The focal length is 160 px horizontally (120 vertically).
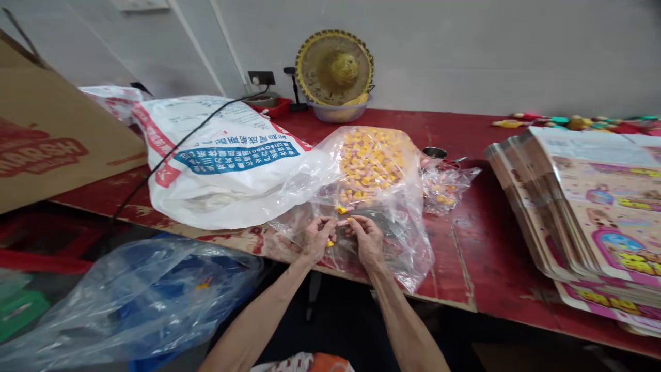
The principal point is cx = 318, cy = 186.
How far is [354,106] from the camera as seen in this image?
2.721 ft

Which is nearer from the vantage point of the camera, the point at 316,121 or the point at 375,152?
the point at 375,152

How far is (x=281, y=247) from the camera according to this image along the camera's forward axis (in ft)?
1.357

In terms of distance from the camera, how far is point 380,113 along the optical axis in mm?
947

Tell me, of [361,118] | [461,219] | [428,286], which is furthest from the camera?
[361,118]

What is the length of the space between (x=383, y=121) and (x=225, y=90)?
964 mm

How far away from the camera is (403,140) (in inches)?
22.97

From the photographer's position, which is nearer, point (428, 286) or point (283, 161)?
point (428, 286)

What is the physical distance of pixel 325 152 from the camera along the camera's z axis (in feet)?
1.609

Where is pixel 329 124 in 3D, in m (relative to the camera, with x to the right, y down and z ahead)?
(0.060, -0.461, 0.895)

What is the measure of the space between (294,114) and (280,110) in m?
0.147

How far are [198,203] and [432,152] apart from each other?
0.811 metres

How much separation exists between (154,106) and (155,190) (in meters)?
0.563

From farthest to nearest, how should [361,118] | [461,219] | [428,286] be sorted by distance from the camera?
[361,118]
[461,219]
[428,286]

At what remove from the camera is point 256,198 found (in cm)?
52.5

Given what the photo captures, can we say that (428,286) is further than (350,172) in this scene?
No

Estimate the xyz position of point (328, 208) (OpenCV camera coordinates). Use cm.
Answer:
(2.9, 8.1, 47.2)

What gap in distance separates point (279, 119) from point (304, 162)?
2.454 ft

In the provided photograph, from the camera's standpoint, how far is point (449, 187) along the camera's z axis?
489mm

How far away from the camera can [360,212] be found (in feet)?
1.516

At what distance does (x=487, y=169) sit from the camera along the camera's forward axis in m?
0.600

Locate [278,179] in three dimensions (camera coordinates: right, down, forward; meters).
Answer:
(-0.126, -0.034, 0.503)

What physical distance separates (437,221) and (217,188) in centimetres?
67.7
